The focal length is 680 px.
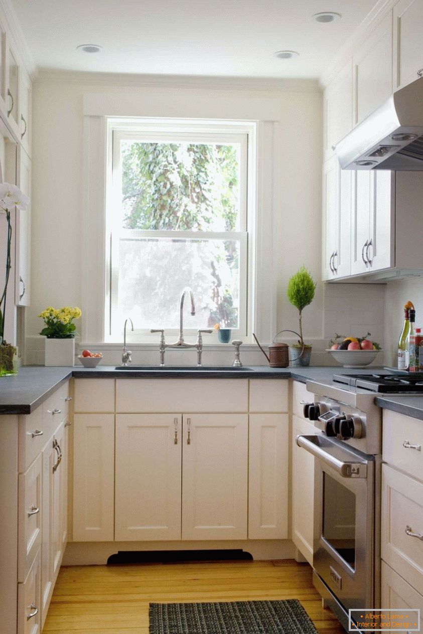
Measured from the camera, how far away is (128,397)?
10.8ft

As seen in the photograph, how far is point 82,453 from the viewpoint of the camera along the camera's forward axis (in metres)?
3.28

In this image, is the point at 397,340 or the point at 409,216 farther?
the point at 397,340

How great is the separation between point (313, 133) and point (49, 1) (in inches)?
66.8

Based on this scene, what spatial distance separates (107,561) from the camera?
332cm

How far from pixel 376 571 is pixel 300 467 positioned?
1010mm

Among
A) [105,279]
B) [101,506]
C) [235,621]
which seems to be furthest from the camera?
[105,279]

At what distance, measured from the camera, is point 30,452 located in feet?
6.71

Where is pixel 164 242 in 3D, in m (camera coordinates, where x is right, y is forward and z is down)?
(-0.28, 4.05, -0.45)

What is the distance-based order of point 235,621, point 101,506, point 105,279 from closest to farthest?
point 235,621, point 101,506, point 105,279

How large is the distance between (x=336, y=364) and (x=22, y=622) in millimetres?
2477

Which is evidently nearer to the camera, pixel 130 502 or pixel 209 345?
pixel 130 502

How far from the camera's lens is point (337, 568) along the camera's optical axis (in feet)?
8.11

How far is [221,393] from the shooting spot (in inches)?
131

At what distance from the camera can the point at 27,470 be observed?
197 centimetres

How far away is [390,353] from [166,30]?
6.85ft

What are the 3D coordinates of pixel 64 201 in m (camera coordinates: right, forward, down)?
(-0.84, 3.89, -0.66)

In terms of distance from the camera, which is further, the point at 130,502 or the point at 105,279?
the point at 105,279

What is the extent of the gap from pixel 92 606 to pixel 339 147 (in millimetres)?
2111

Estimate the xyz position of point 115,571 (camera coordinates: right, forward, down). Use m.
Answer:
(-0.46, 3.22, 1.21)

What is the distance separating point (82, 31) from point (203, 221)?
4.18ft

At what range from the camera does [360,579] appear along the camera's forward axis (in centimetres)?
221

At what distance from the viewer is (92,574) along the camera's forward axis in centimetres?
319
